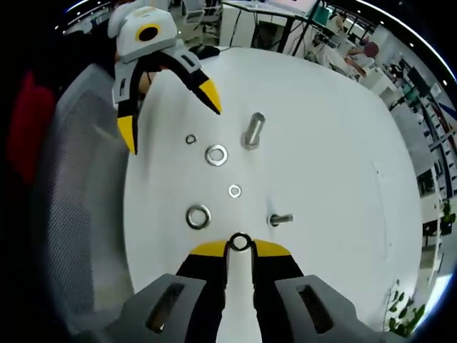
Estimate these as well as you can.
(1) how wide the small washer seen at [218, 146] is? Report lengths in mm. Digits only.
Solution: 35
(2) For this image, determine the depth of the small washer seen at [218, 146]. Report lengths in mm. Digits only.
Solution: 243
